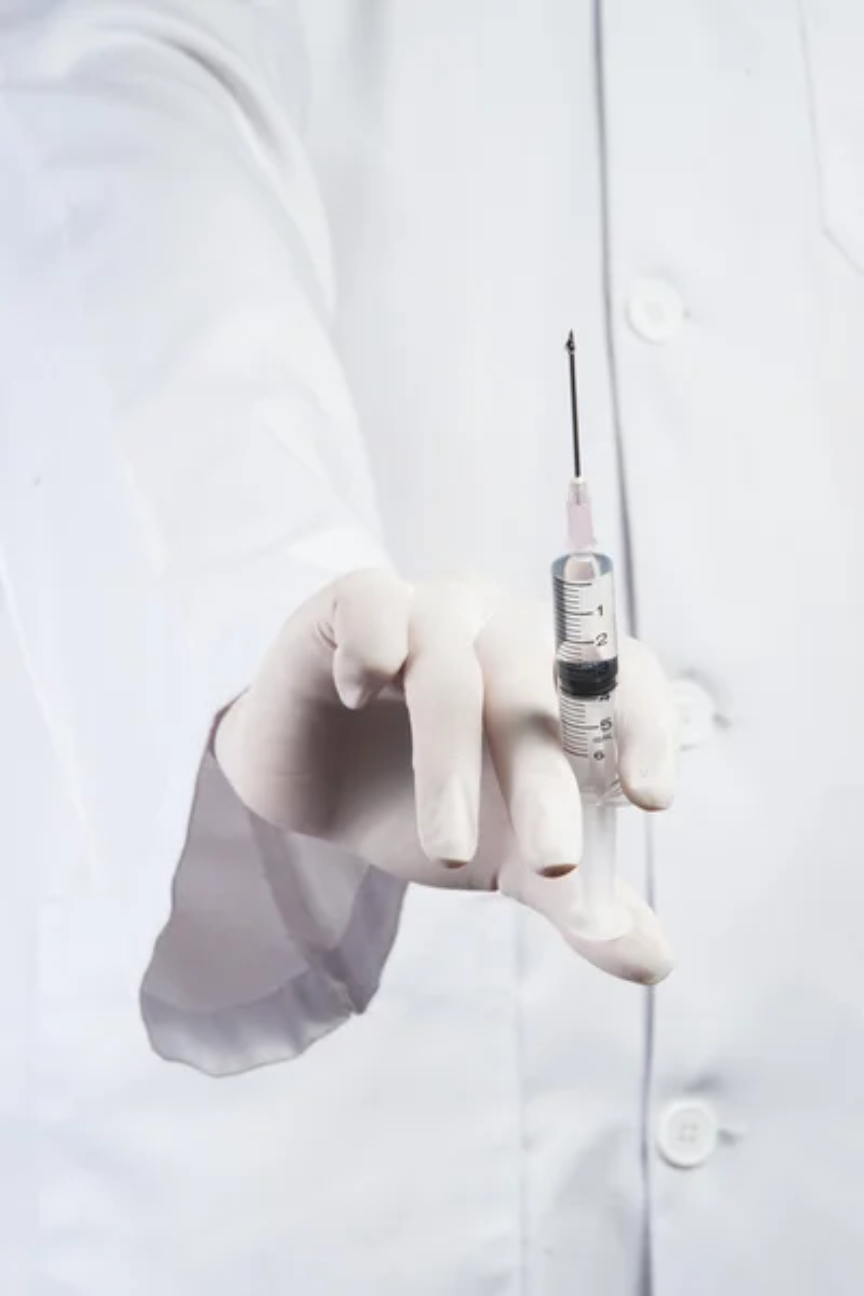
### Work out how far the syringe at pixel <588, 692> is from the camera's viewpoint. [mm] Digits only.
486

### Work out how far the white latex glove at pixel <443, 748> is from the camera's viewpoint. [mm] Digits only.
476

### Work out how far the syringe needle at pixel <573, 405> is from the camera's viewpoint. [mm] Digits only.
511

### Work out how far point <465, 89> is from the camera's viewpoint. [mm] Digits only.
650

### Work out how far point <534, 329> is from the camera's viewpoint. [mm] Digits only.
637

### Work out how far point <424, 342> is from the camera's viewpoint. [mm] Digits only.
638

